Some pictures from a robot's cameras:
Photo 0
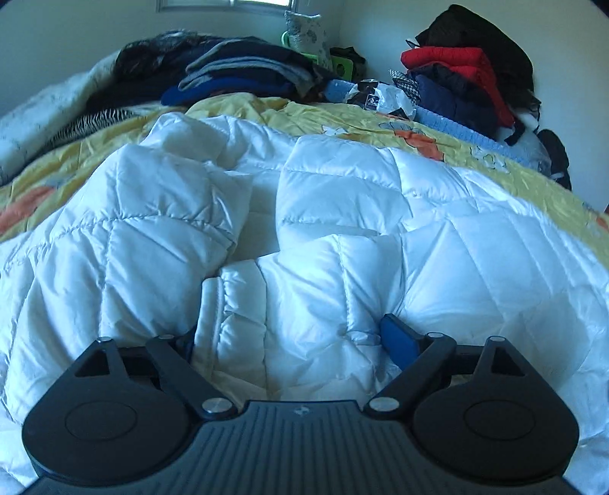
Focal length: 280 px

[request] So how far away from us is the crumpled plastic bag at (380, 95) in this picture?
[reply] About 23.6 in
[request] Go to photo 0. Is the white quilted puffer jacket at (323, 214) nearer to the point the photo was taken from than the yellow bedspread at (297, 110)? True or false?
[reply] True
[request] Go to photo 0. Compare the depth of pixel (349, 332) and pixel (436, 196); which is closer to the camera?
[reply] Pixel (349, 332)
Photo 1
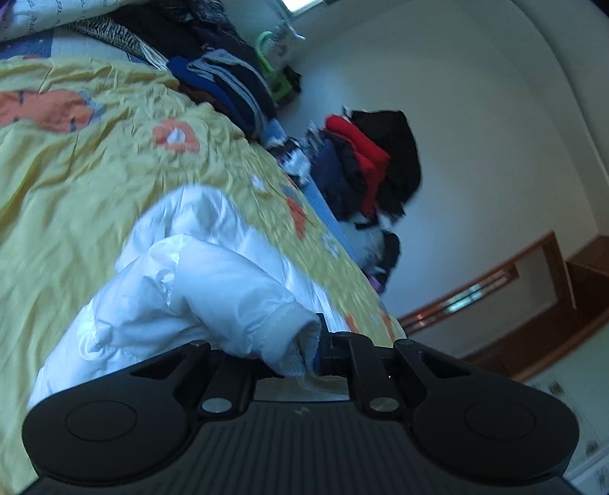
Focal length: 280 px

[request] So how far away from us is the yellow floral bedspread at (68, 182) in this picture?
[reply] About 8.6 in
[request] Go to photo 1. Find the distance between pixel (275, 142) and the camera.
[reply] About 34.8 in
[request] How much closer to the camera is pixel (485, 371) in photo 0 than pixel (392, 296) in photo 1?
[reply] 92.9 in
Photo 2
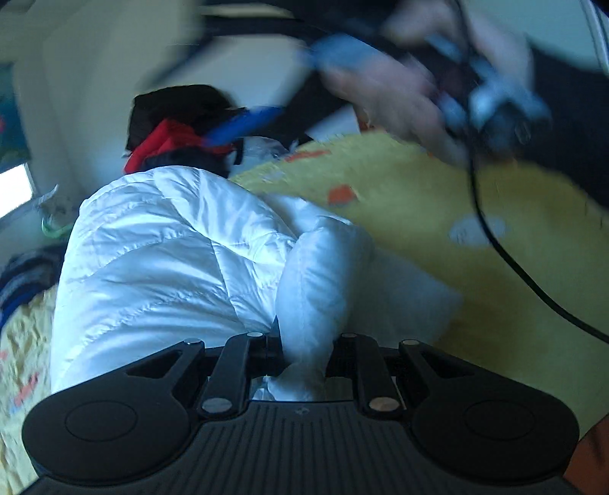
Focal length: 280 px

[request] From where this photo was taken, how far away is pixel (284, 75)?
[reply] About 72.5 in
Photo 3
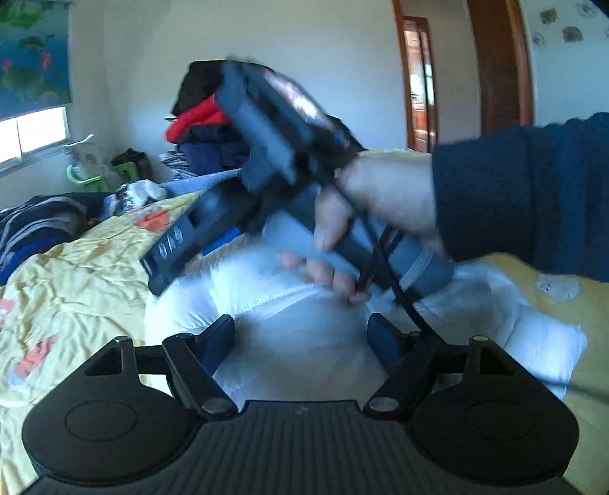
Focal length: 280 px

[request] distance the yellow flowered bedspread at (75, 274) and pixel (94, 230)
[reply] About 10.0 in
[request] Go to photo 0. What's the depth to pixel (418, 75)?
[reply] About 47.0 in
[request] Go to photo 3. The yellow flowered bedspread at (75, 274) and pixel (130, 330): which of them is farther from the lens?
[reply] The yellow flowered bedspread at (75, 274)
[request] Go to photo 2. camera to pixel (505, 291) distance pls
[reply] About 7.0 in
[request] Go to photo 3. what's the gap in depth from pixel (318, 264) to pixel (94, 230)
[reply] About 15.5 in
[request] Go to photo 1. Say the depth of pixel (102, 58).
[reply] About 12.2 in
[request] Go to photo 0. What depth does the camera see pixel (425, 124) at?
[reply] About 25.5 in
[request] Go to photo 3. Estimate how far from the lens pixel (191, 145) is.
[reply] About 56.7 in
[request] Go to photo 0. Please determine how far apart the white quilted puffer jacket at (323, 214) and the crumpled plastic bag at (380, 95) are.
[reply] About 22.7 in
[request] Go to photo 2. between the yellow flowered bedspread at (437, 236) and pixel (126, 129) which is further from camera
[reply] Pixel (126, 129)
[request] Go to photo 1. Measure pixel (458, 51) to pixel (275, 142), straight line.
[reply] About 95.9 in
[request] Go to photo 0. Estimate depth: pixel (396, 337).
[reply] About 4.5 in
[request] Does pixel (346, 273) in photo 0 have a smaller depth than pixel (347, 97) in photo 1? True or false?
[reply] True
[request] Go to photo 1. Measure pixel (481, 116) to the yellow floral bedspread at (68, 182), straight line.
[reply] About 108.6 in
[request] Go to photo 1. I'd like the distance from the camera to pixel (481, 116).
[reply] About 75.9 in
